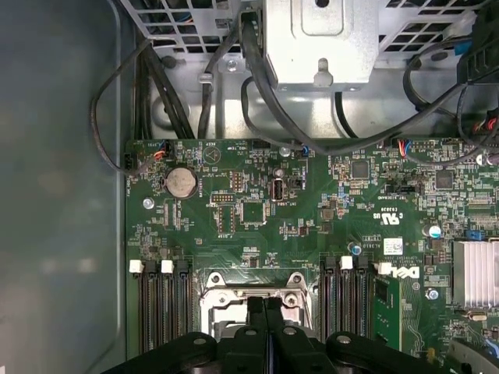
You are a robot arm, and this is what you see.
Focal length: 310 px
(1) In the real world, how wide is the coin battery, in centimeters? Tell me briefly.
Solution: 2.2 cm
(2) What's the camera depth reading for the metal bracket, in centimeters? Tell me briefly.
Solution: It's roughly 13.1 cm from the lens.
